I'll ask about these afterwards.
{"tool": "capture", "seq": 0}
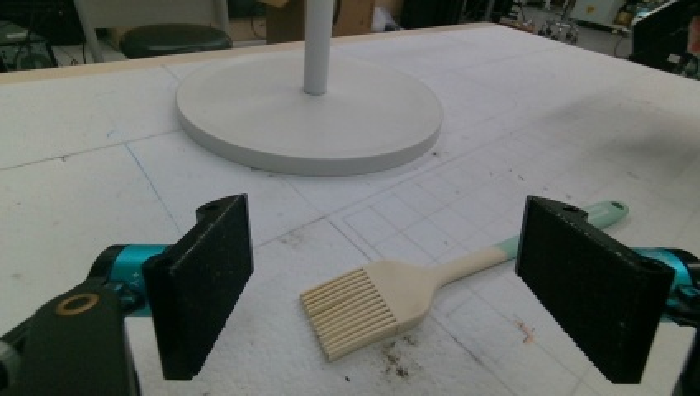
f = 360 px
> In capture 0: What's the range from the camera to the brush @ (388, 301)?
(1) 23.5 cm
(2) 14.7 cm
(2) 14.7 cm
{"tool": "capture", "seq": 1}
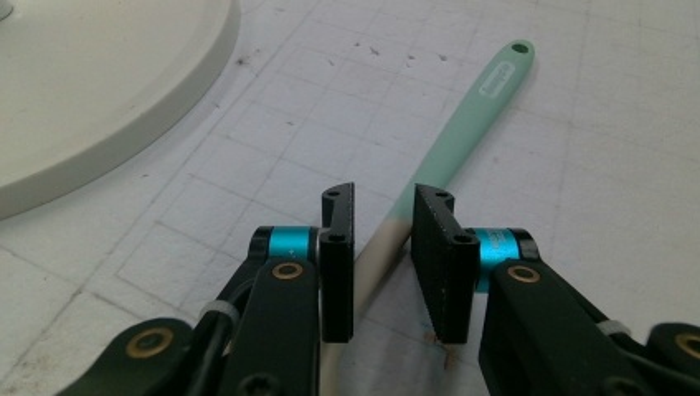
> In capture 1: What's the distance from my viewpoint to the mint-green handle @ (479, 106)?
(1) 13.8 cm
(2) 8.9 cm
(1) 13.8 cm
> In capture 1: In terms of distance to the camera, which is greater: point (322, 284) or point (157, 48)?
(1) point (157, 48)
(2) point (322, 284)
(1) point (157, 48)
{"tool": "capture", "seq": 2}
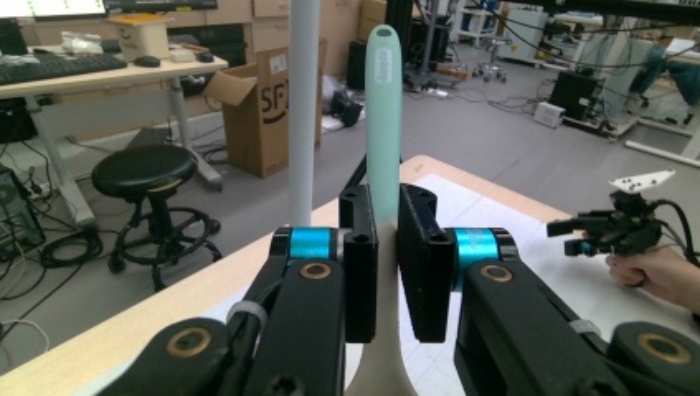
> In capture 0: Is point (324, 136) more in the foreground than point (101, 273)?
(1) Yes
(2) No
(2) No
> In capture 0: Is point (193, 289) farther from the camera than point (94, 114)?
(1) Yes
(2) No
(2) No
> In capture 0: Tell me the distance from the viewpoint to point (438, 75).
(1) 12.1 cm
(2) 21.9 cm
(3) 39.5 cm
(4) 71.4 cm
(3) 39.5 cm
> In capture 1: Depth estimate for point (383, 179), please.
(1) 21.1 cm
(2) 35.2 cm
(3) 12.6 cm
(3) 12.6 cm
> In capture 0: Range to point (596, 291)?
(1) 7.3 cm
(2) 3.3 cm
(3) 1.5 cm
(1) 7.3 cm
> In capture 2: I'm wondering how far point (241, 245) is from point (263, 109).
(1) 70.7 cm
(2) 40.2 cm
(1) 70.7 cm
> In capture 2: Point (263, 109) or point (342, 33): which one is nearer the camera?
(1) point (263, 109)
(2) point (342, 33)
(1) point (263, 109)
